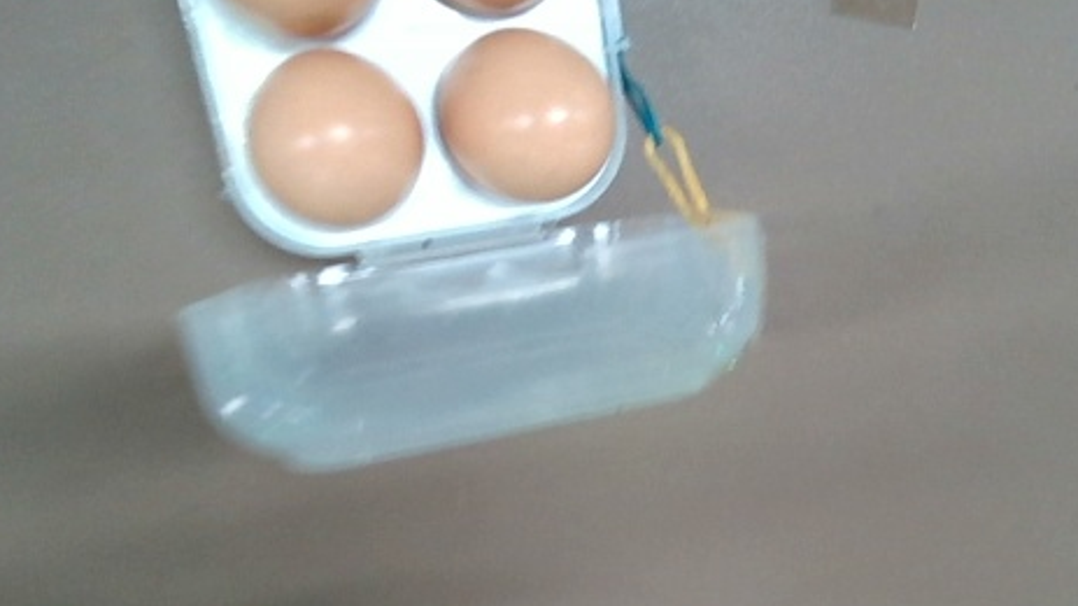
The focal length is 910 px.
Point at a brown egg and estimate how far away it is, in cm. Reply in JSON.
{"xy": [336, 131], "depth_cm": 20.7}
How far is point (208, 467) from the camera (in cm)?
26.8
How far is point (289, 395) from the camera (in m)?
0.26
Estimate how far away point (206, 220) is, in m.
0.25
